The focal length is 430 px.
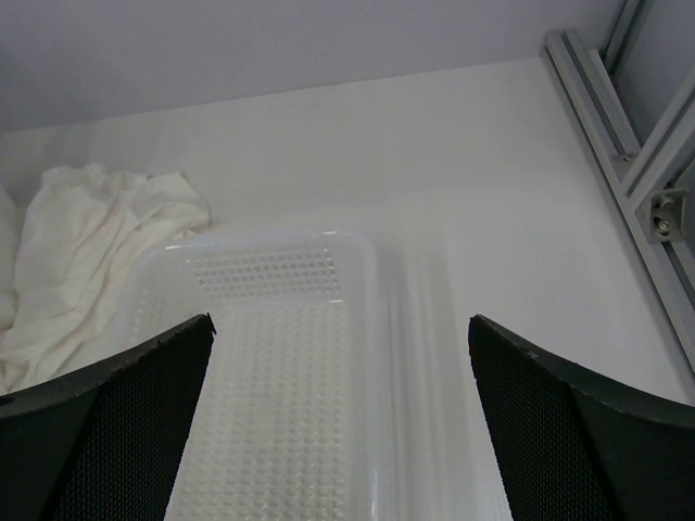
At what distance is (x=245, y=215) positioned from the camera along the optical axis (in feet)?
1.950

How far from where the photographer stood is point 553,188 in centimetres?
53.3

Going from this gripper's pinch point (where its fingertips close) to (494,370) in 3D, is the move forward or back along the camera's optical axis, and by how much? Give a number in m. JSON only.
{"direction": "back", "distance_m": 0.024}

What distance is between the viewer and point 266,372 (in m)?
0.475

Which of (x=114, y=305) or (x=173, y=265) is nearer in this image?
(x=173, y=265)

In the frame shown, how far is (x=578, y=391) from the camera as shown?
83 millimetres

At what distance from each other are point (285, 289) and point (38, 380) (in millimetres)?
309

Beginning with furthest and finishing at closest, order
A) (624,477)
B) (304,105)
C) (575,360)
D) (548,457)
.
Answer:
(304,105), (575,360), (548,457), (624,477)

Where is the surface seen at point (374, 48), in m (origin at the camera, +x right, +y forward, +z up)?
(0.040, 0.639, 0.326)

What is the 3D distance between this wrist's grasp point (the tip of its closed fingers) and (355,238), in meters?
0.277

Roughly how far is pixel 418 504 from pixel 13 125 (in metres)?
0.916

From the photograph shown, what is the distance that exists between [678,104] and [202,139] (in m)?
0.616

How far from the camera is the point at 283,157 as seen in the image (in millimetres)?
635

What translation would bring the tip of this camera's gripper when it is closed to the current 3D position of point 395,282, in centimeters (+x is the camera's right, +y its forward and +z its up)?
(6.1, 35.7, -0.2)

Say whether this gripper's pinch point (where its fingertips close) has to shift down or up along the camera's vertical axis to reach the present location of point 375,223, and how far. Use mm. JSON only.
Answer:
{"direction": "up", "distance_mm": 73}

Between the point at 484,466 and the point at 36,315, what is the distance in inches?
20.86

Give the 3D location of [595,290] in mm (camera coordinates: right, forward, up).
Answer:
(271, 461, -29)

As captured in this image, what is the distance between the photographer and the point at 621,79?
619mm

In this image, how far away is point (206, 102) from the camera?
2.389 feet

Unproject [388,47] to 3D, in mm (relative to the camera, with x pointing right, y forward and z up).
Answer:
(61, 637, 327)

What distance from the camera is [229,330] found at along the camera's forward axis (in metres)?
0.508

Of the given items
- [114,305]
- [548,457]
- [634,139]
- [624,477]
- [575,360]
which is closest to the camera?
[624,477]

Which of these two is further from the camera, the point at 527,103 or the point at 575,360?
the point at 527,103

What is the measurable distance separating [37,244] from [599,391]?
665 millimetres

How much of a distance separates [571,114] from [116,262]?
2.149 ft

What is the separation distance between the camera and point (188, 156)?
67.1 centimetres
